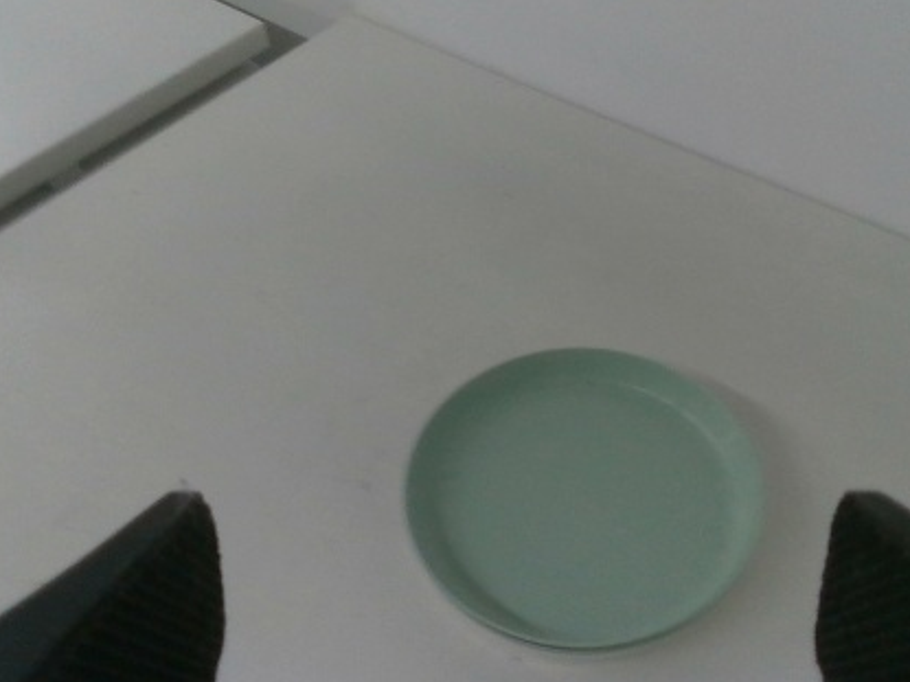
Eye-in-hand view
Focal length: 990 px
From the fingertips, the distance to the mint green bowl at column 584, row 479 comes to 43 centimetres.
